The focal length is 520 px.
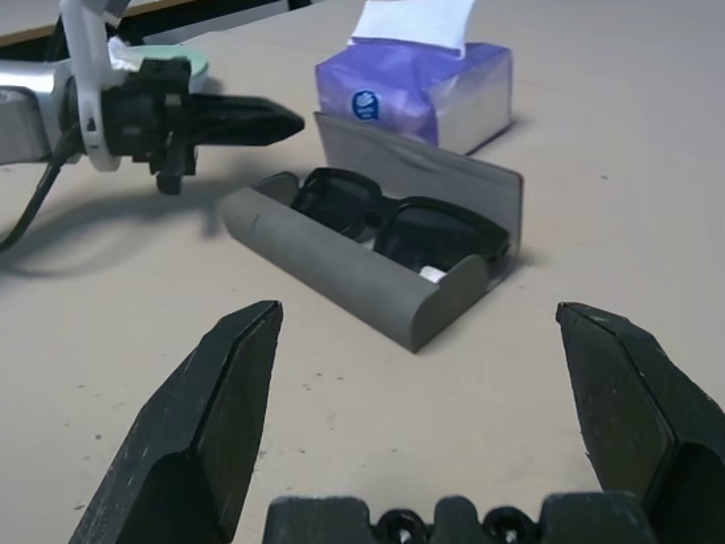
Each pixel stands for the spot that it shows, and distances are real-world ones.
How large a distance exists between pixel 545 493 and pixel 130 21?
49.24 inches

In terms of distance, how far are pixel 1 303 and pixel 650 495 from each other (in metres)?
0.307

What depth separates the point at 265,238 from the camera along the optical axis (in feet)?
0.944

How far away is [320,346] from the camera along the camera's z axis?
234mm

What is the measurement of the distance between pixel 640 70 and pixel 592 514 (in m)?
0.553

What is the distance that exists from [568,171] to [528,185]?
0.117 feet

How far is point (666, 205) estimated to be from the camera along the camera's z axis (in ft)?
1.003

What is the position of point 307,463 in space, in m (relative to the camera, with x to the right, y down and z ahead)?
(-0.019, 0.068, 0.185)

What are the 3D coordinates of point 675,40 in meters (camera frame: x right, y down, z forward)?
(0.351, -0.260, 0.578)

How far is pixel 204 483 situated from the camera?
81 millimetres

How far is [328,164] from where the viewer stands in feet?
1.131

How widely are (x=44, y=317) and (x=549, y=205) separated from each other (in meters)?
0.288

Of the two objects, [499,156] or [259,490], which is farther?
[499,156]

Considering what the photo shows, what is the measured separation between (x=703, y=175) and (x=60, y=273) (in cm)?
39.7

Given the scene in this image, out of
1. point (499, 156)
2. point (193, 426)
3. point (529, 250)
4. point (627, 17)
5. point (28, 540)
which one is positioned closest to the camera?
point (193, 426)

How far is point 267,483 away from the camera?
18.0 cm

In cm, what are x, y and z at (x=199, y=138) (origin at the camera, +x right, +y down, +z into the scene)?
(-9.8, -8.0, 31.3)

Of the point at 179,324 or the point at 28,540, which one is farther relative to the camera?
the point at 179,324

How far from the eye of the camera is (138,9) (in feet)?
3.581

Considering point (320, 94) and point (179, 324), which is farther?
point (320, 94)

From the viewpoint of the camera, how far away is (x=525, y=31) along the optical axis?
26.14 inches

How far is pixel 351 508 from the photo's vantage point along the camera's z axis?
0.063m

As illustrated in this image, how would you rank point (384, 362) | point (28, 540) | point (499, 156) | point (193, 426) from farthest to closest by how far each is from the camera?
point (499, 156) → point (384, 362) → point (28, 540) → point (193, 426)
